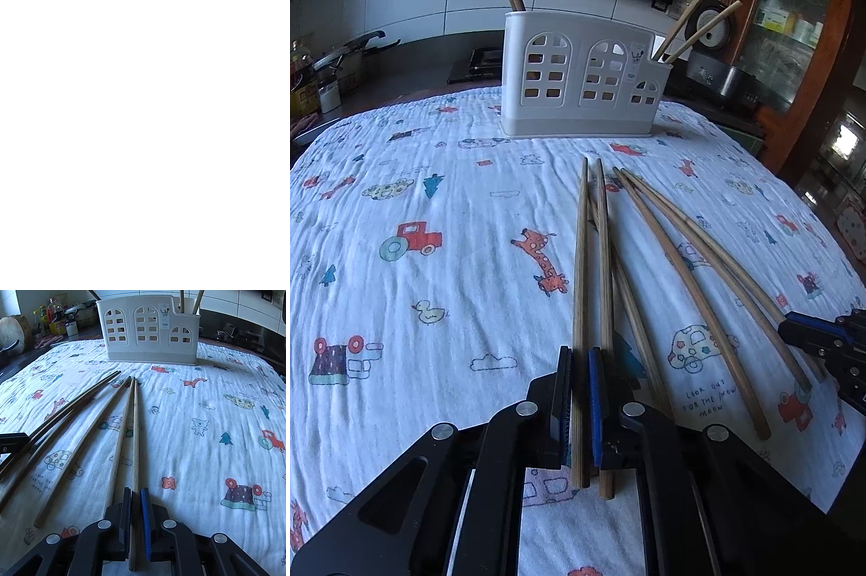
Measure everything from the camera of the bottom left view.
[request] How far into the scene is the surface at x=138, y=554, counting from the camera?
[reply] 92 mm
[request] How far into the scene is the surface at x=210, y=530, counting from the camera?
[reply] 101 mm
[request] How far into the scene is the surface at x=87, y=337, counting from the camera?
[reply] 606 mm
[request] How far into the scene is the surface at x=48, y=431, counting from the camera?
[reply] 184 mm
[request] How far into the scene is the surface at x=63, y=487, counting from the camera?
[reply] 130 mm
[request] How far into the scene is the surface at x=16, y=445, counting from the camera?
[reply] 149 mm
